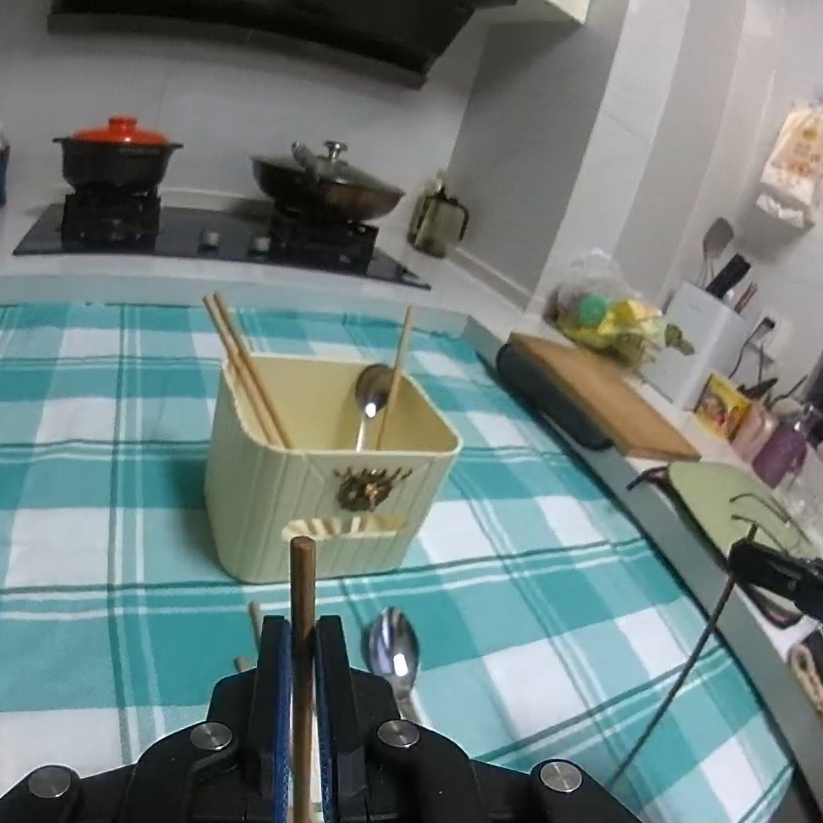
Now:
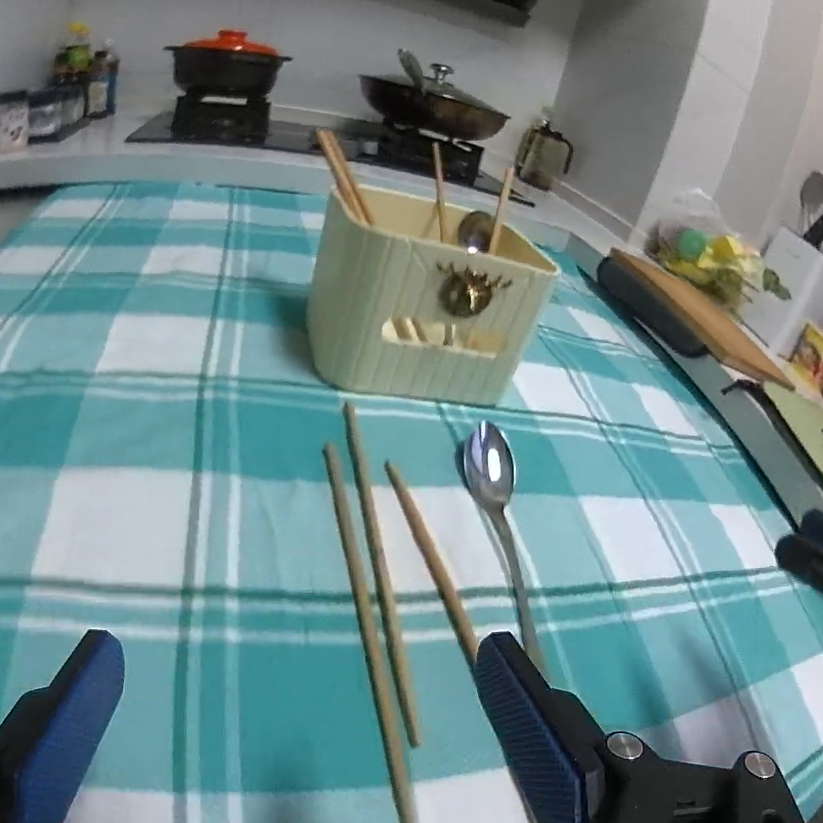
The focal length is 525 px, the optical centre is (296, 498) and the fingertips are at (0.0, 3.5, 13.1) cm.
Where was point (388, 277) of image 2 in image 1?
[285, 489]
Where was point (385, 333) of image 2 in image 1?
[285, 534]
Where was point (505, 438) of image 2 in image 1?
[410, 620]
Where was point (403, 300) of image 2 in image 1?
[301, 507]
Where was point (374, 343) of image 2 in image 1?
[275, 543]
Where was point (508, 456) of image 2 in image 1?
[413, 643]
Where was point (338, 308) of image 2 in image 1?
[238, 505]
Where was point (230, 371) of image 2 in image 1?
[135, 577]
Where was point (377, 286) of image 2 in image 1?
[275, 497]
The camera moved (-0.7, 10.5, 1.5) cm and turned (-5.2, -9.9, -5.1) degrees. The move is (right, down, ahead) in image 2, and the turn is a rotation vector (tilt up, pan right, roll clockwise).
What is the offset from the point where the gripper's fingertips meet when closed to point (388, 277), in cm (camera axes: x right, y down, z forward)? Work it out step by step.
In image 1: (285, 489)
Lens distortion: too large to triangulate
Estimated depth ≈ 30.3 cm
Right of the camera ≈ 5.7 cm
Down from the camera ≈ -13.8 cm
Offset = (right, down, depth) − fingertips = (5.7, -13.8, 30.3) − (0.0, 3.5, 13.1) = (5.7, -17.3, 17.2) cm
Between the fingers? no
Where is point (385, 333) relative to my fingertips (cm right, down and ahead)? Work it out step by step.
In image 1: (285, 534)
Lens distortion: small
Without the rotation = (285, 534) rotated by (5.2, 9.9, 5.1) degrees = (375, 489)
Parallax in y = 489 − 333 = 156 px
Pixels from centre = 489 − 498 = -9 px
Depth = (focal length × move down − pixels from centre × move ahead) ÷ parallax = (525 × 10.5 − (-9) × 1.5) ÷ 156 = (5512.5 − (-13.5)) ÷ 156 = 5526 ÷ 156 = 35.4 cm
Right of the camera ≈ 6.3 cm
Down from the camera ≈ -11.7 cm
Offset = (right, down, depth) − fingertips = (6.3, -11.7, 35.4) − (0.0, 3.5, 13.1) = (6.3, -15.2, 22.3) cm
Between the fingers? no
